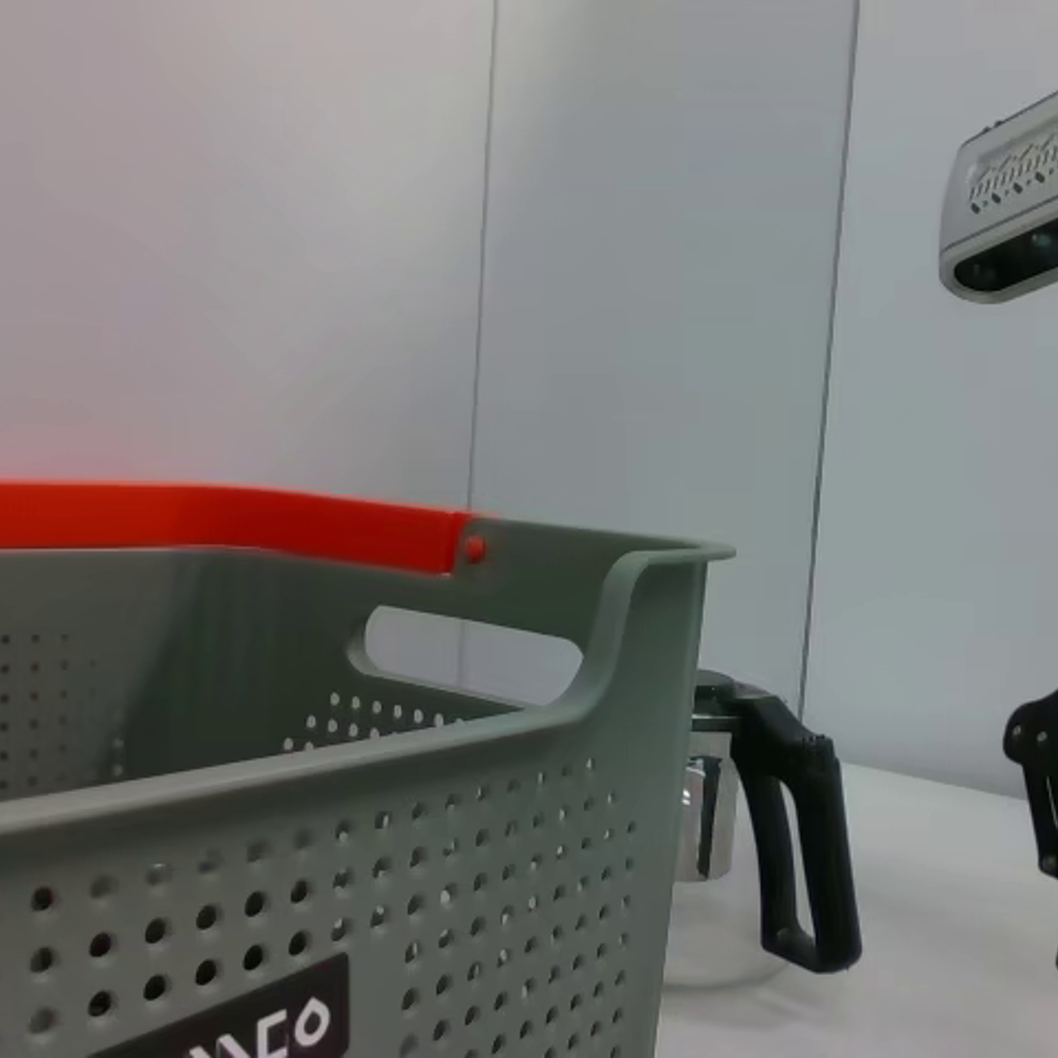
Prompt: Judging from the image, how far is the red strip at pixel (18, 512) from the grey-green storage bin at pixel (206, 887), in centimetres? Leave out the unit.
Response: 27.0

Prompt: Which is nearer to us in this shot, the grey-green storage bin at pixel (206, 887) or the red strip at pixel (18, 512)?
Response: grey-green storage bin

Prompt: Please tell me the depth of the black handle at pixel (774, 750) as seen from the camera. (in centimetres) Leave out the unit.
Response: 53.4

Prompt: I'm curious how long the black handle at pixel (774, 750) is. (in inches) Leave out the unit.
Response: 4.3

